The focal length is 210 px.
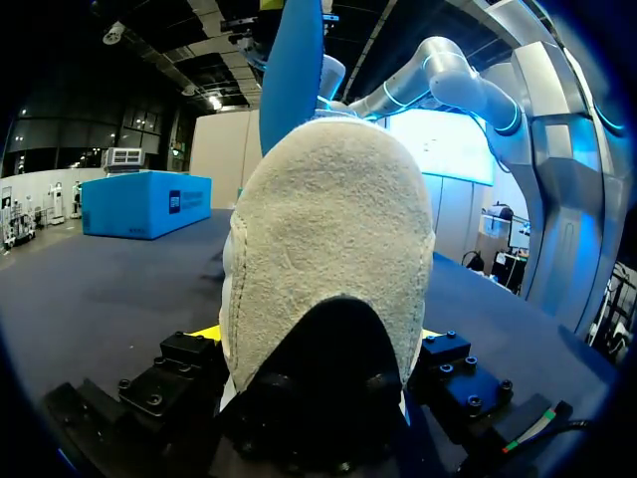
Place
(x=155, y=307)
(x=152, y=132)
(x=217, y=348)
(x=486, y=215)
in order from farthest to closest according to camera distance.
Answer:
(x=152, y=132), (x=486, y=215), (x=155, y=307), (x=217, y=348)

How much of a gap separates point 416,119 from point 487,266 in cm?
203.8

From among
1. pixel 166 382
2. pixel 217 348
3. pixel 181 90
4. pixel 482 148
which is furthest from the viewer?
pixel 181 90

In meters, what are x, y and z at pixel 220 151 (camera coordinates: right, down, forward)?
(-1.170, -1.115, 2.190)

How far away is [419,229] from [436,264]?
0.369 meters

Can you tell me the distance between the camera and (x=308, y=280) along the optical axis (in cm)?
5.4

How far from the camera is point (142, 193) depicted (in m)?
0.307

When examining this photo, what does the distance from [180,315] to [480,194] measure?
10.687 feet

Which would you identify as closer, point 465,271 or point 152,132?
point 465,271

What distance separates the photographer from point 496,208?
204.4 cm

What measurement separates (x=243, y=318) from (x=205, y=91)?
5873 mm

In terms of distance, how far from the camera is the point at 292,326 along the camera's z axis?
0.052 metres

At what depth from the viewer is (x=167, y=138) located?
400.9 cm

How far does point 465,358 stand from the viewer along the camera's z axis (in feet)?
0.193

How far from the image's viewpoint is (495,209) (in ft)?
6.762

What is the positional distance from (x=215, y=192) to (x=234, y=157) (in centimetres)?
48.4

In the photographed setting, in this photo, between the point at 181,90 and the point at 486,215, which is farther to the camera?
the point at 181,90

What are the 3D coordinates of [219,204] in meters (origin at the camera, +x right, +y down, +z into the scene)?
(-1.187, -0.478, 2.345)

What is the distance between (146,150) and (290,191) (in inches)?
239.99

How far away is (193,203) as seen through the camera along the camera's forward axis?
529mm

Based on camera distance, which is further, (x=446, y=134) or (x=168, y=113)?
(x=168, y=113)

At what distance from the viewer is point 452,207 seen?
213.9cm

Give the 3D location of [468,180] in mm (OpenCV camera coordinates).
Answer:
(1342, -560, 1453)
